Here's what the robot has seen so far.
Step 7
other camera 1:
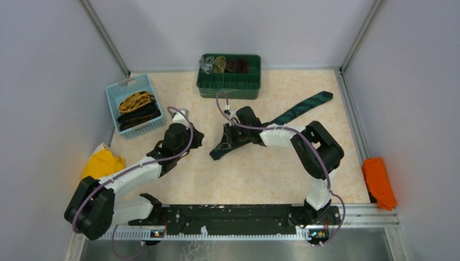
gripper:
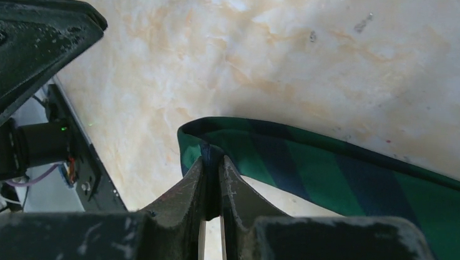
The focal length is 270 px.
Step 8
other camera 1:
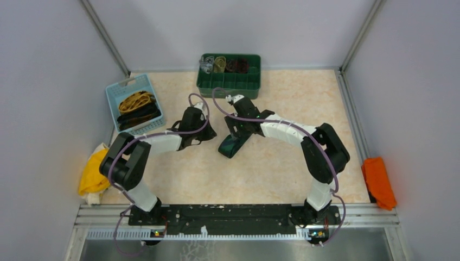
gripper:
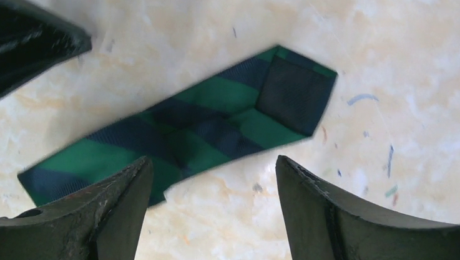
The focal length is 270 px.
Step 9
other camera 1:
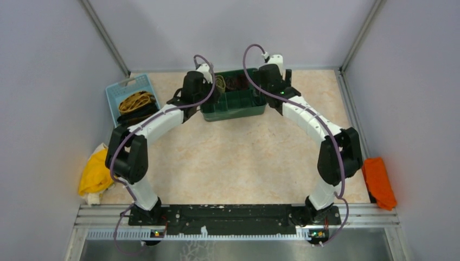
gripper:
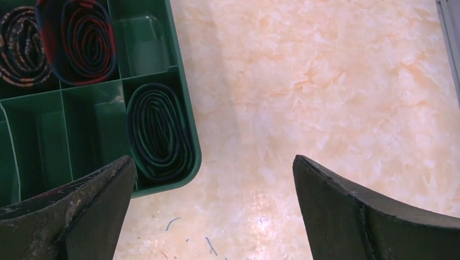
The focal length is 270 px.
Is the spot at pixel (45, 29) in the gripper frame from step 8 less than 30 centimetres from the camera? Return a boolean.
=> true
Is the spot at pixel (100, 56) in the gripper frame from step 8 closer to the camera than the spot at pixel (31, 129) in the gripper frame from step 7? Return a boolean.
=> true
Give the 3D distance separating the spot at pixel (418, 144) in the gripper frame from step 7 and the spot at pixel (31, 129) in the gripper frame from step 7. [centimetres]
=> 44.0 centimetres
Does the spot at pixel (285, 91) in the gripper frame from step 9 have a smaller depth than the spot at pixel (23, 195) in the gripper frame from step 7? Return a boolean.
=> true
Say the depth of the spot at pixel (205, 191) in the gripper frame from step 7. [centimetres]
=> 12.3 centimetres
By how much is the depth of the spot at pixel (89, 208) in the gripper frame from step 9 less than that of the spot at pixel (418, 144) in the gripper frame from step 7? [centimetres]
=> 3.1 centimetres
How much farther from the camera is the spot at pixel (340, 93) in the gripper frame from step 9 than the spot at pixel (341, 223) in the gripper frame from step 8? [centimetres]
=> 30.2 centimetres
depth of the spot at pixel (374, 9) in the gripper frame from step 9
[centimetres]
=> 40.7 centimetres
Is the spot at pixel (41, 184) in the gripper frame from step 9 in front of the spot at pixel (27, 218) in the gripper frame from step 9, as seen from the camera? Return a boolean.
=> false
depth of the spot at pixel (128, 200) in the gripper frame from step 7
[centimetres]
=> 32.7 centimetres
